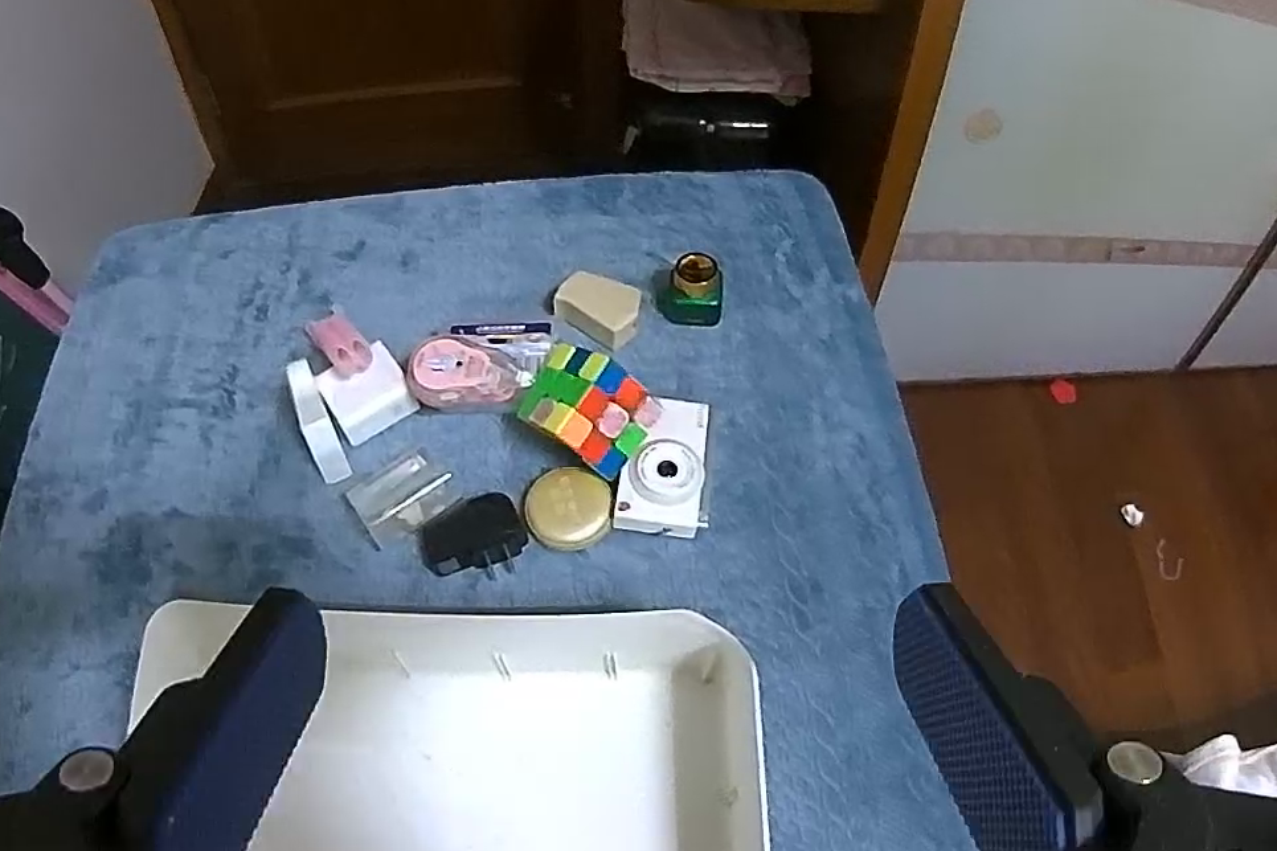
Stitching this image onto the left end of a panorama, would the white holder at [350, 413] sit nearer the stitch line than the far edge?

no

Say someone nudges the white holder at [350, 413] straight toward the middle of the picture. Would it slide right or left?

right

